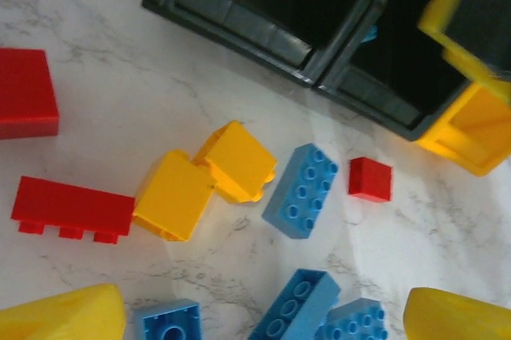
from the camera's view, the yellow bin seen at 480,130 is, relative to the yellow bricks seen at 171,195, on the right.
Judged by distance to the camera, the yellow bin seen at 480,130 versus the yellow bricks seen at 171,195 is farther.
